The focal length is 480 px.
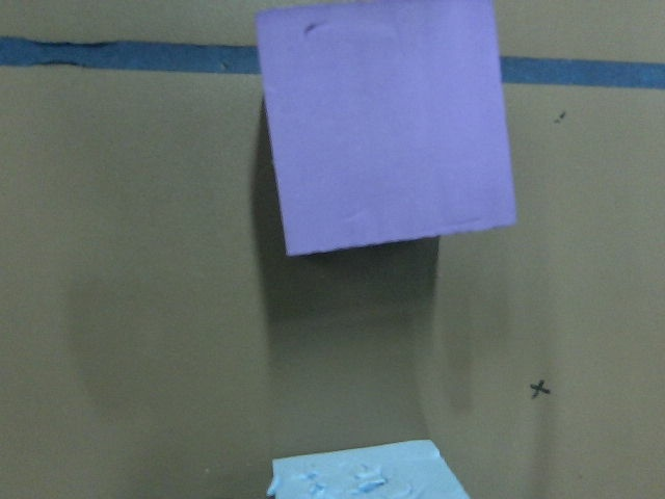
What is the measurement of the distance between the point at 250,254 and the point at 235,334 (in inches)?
1.17

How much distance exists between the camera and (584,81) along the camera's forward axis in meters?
0.187

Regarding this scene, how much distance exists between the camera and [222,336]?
17.5 centimetres

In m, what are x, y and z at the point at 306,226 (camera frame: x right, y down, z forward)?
(-0.007, -0.005, 0.118)

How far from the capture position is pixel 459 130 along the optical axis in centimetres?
12.1

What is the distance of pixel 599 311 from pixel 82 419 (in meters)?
0.199

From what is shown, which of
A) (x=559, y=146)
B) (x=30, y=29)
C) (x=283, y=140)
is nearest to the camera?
(x=283, y=140)

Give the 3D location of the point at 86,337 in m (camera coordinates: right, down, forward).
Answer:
(-0.087, 0.032, 0.169)

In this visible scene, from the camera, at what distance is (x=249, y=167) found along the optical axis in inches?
6.83

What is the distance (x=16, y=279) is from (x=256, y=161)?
9.3 cm

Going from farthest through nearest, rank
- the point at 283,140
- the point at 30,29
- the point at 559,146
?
the point at 559,146, the point at 30,29, the point at 283,140

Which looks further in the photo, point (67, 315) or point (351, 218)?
point (67, 315)

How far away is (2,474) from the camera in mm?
168

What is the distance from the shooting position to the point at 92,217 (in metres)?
0.168

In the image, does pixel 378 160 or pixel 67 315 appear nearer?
pixel 378 160

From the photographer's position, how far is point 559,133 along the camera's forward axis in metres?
0.186

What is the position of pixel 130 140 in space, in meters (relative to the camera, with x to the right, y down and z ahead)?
(-0.071, -0.038, 0.169)

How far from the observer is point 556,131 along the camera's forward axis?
18.6 cm

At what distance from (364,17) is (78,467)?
0.574 ft

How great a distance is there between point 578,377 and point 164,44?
0.200 metres

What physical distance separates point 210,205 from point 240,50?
56mm

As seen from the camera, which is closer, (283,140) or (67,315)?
(283,140)

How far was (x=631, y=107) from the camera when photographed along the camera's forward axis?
189mm
